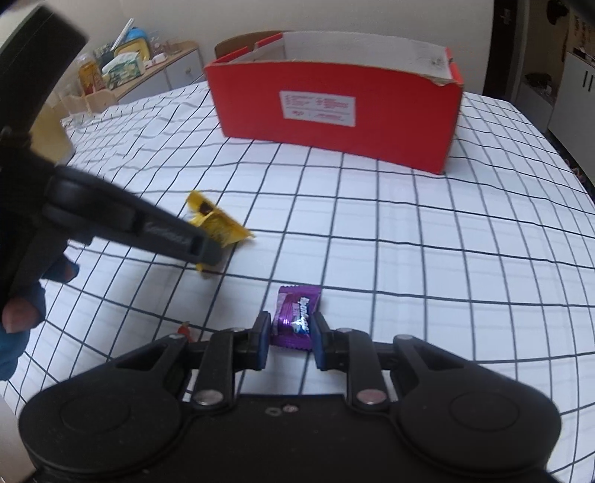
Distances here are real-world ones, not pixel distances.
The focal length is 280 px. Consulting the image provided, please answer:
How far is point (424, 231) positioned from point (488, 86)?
8.904 feet

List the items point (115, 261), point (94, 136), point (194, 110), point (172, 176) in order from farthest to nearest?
point (94, 136) → point (194, 110) → point (172, 176) → point (115, 261)

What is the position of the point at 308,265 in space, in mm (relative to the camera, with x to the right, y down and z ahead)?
(13, 9, 210)

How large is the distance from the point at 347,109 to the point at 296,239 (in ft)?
0.465

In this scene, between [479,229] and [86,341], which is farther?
[479,229]

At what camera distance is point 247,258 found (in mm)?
220

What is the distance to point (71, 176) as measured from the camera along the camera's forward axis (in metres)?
0.070

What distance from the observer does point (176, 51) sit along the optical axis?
0.896 m

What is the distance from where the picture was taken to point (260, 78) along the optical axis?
248mm

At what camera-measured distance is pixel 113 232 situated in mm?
87

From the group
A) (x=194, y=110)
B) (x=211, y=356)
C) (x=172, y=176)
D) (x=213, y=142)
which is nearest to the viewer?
(x=211, y=356)

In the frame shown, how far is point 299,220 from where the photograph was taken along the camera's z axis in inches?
9.42

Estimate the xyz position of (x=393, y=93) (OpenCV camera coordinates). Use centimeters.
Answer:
(9.1, -14.4, 20.6)

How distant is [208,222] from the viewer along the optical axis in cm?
18.4

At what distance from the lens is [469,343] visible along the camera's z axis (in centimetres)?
15.4

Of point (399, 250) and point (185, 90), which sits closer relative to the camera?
point (399, 250)

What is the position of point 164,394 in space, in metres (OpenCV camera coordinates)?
(-0.030, 0.033, 0.055)

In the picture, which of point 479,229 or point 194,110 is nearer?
point 479,229

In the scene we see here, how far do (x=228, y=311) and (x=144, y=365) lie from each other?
0.396 ft

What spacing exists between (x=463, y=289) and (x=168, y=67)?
110.4 cm

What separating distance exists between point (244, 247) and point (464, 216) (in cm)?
20.2

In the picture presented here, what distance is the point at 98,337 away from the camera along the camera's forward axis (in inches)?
7.38

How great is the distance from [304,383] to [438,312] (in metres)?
0.104
